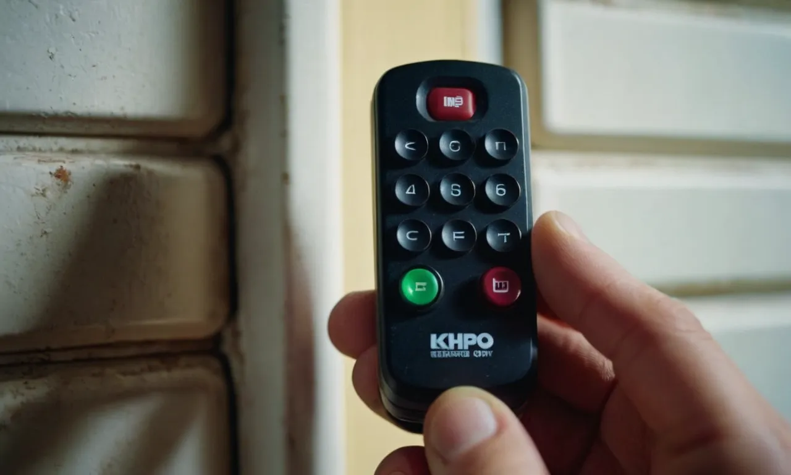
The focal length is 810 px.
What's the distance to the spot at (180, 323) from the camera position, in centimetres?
From where the picture was taken, the spot at (180, 323) is about 20.8cm away.
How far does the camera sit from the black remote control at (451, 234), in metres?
The camera sees the black remote control at (451, 234) at a depth of 0.194m.
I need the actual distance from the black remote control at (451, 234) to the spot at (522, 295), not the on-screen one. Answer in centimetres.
The Euclidean distance from the black remote control at (451, 234) to the spot at (522, 295) measures 2.2cm.
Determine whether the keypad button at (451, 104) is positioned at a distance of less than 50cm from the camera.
Yes
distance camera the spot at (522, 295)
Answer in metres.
From the lens, the spot at (522, 295) is about 0.193m away.
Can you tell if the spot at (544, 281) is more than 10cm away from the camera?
Yes
